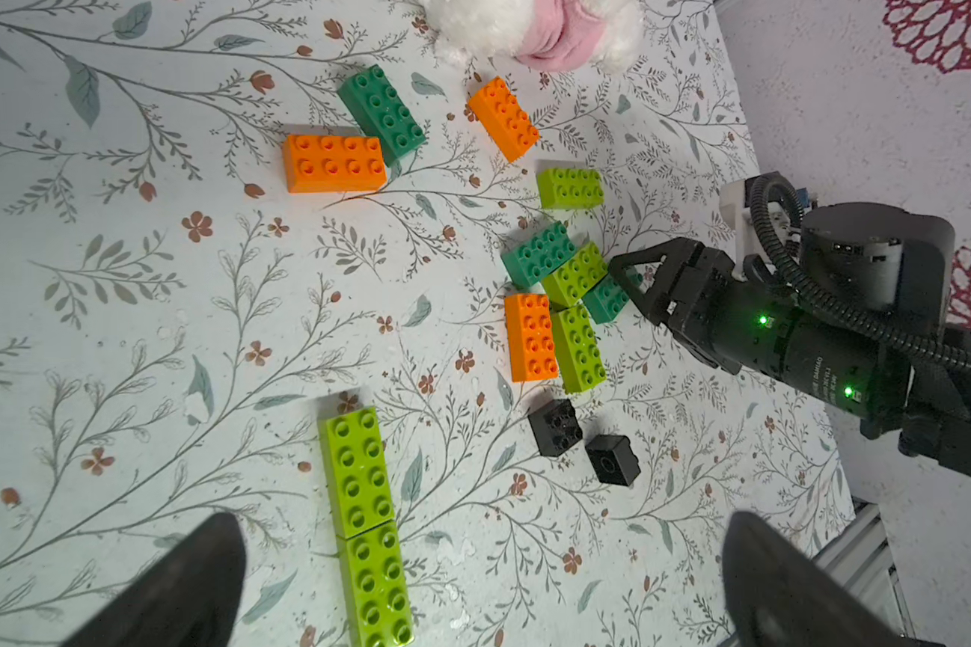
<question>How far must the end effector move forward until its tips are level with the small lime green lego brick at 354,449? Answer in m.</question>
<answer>0.159 m</answer>
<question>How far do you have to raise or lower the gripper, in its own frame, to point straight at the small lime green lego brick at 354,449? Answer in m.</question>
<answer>down 0.148 m</answer>
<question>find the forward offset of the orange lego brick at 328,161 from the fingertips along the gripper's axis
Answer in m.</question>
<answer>0.261 m</answer>
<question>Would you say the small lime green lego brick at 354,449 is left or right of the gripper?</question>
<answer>left</answer>
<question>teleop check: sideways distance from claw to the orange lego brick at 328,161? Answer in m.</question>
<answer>left 0.107 m</answer>
